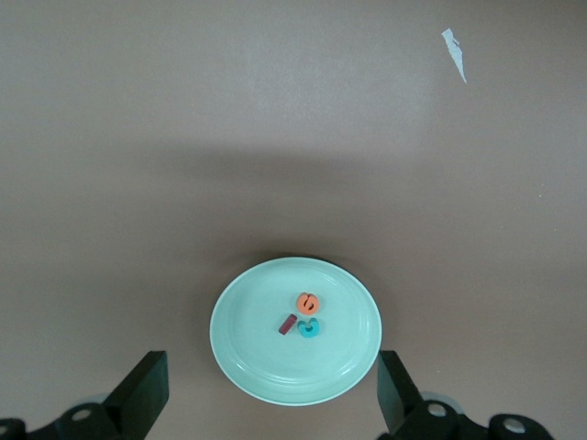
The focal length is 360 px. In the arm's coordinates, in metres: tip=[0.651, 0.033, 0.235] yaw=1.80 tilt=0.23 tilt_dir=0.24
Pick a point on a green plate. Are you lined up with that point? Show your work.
Green plate: at (294, 370)
Spot straight below the gripper: (285, 212)
Offset right in the picture ≈ 0.007 m
Offset up in the picture ≈ -0.201 m
Picture right, in the arm's axes = (cos(yaw), sin(yaw)) = (cos(1.80), sin(1.80)) = (-0.227, 0.974)
Picture up, in the arm's axes = (-sin(yaw), cos(yaw)) = (-0.974, -0.227)
Move = offset right * picture right + offset up * picture up = 0.007 * (-0.227, 0.974) + (-0.201) * (-0.974, -0.227) = (0.194, 0.052) m
Target = tip + move = (0.651, 0.033) + (0.194, 0.052) = (0.845, 0.085) m
Distance to move = sqrt(0.194^2 + 0.052^2) = 0.201 m
Lined up (within 0.02 m)? 0.201 >= 0.02, so no
